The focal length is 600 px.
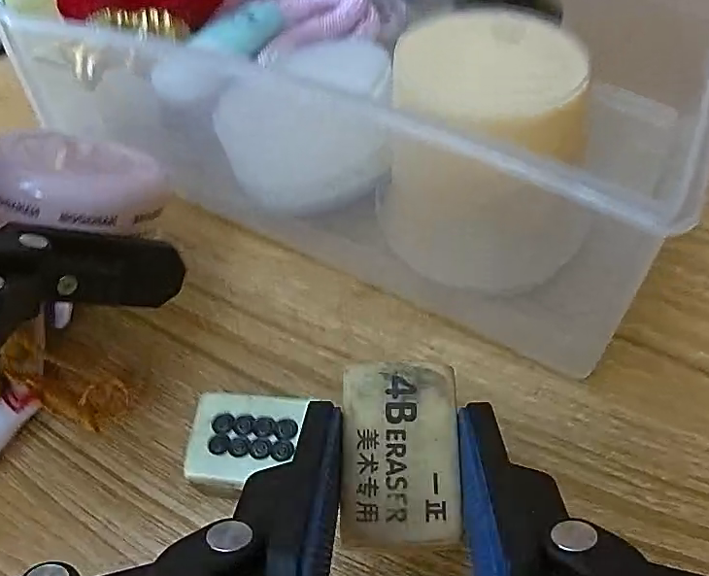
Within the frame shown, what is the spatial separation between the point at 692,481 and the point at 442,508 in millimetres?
83

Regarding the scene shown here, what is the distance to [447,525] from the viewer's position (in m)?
0.11

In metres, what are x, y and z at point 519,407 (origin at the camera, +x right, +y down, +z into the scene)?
(0.046, 0.034, 0.162)

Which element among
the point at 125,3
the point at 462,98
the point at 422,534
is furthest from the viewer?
the point at 125,3

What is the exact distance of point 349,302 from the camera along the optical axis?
0.19 meters

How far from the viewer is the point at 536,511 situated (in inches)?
3.26

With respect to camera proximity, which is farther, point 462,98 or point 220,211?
point 220,211

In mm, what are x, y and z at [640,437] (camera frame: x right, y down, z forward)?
(80, 43, 152)

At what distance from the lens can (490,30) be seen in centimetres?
15.7

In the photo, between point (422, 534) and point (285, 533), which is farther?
point (422, 534)

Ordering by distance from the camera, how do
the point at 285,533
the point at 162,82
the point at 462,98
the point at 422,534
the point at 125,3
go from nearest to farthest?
the point at 285,533 < the point at 422,534 < the point at 462,98 < the point at 162,82 < the point at 125,3

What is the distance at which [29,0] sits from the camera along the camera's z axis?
203 millimetres

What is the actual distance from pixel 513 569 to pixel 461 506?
1.54 inches

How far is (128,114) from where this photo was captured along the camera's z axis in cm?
19.8

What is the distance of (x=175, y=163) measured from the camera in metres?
0.21

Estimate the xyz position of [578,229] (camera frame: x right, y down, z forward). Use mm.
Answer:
(47, -12, 120)

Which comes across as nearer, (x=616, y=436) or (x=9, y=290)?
(x=9, y=290)

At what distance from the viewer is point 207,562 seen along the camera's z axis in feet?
0.24

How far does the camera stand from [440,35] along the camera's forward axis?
158 millimetres

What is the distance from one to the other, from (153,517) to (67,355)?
6.8 centimetres

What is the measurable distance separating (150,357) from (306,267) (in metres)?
0.06

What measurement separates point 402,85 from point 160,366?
0.364 feet

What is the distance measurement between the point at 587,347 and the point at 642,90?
15.3cm
